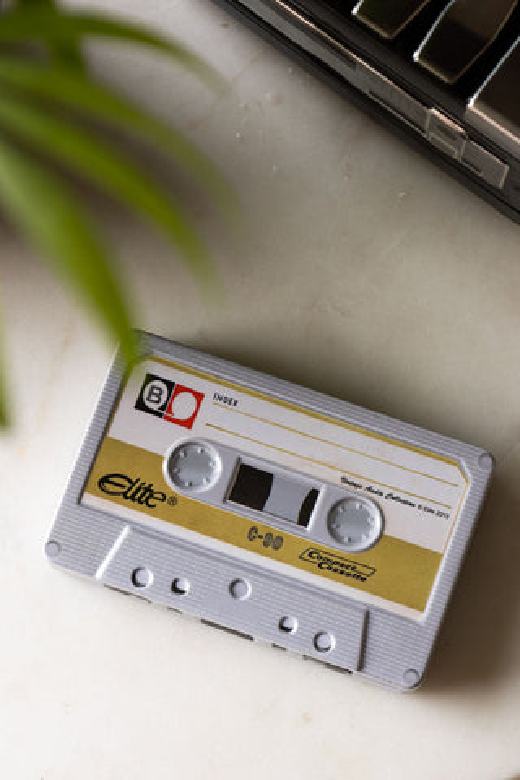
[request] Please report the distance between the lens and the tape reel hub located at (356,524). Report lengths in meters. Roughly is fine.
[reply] About 0.37 meters from the camera.
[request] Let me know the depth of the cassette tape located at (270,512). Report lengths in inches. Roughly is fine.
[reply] That's 15 inches.
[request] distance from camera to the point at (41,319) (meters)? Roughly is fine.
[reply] It's about 0.39 meters away.
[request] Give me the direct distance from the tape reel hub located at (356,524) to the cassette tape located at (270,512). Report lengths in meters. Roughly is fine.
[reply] Looks like 0.02 meters.
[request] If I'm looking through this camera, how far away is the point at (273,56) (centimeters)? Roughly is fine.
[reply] 39 centimeters or so.
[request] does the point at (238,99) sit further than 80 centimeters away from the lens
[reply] no
